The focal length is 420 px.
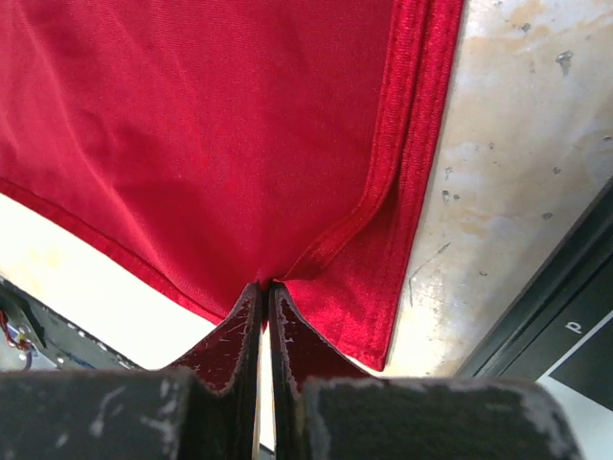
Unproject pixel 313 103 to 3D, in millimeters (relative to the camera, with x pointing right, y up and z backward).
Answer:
(2, 38, -124)

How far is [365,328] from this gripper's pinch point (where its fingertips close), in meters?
0.041

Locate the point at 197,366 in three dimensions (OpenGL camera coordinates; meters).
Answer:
(-0.020, -0.025, -0.075)

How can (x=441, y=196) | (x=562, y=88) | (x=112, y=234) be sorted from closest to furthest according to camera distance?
1. (x=562, y=88)
2. (x=441, y=196)
3. (x=112, y=234)

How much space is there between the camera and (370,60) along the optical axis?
109mm

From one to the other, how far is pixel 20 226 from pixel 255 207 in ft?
0.871

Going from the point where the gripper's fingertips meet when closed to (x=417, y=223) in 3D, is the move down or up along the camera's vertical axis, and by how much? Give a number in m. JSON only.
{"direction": "up", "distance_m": 0.023}

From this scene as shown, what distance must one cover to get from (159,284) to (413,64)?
179 mm

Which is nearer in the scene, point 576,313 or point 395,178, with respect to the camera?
point 576,313

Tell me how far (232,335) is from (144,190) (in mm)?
120

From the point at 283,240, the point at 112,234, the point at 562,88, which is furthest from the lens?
the point at 112,234

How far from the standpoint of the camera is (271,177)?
0.146 metres

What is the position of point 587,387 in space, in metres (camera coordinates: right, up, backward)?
(0.068, -0.038, -0.104)

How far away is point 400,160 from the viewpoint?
11.9 cm

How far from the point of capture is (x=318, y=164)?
0.439 ft

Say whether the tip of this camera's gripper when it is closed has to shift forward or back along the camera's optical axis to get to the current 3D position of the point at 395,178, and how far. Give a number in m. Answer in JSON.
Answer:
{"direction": "back", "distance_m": 0.025}

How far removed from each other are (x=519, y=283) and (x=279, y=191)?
0.080 metres

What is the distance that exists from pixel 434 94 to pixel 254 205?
7.8 cm

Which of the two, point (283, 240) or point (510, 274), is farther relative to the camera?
point (283, 240)

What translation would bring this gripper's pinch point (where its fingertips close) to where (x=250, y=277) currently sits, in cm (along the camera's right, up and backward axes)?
(-1.1, 0.0, -3.5)

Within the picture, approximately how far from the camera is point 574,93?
92mm

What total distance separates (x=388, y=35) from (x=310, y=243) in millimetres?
73

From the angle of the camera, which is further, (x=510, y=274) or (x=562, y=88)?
(x=510, y=274)

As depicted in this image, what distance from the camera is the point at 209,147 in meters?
0.156

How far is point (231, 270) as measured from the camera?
18.7cm

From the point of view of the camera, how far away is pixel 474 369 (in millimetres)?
123

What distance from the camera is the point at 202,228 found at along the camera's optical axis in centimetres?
18.3
